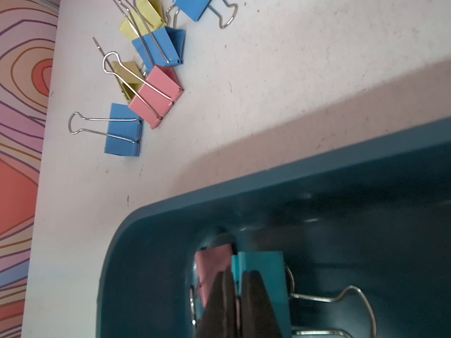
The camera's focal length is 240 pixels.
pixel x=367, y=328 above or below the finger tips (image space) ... below
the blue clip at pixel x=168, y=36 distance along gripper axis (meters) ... 0.18
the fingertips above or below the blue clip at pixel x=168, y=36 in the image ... below
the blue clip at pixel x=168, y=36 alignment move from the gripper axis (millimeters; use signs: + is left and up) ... +71, +71
